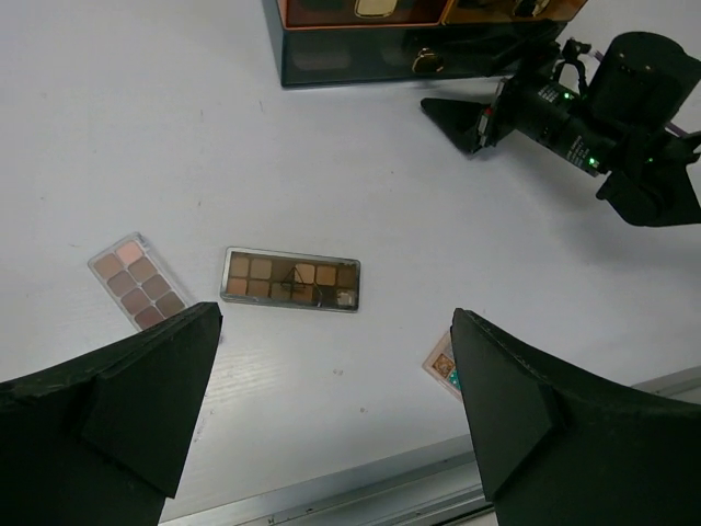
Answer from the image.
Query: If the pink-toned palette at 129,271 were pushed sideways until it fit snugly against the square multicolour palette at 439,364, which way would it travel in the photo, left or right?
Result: Right.
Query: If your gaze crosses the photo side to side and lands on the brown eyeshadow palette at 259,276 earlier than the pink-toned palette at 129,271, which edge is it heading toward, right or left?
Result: Left.
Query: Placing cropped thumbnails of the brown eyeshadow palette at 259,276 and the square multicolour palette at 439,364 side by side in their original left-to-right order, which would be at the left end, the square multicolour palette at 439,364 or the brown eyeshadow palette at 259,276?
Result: The brown eyeshadow palette.
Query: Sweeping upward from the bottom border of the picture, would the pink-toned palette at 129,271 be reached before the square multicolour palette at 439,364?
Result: No.
